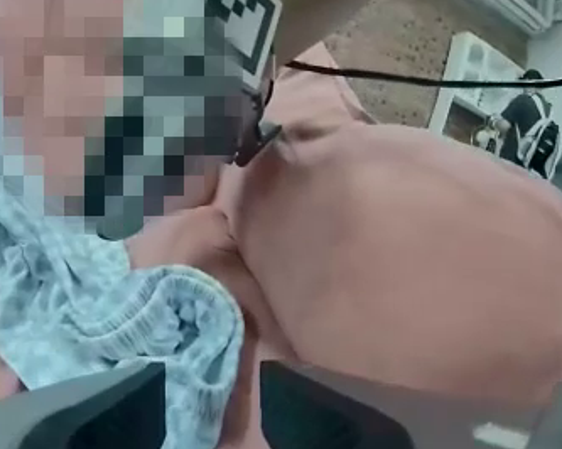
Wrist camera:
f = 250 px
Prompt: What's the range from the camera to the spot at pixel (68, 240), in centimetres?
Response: 19.9 cm

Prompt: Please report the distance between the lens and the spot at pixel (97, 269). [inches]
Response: 7.8 in

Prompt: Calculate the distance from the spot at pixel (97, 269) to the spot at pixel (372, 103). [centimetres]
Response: 293.7 cm

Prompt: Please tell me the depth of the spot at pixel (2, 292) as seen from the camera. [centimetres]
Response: 13.4 cm

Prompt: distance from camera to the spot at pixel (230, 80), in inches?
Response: 5.5 in

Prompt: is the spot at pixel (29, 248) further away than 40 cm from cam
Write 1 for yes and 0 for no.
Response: 0

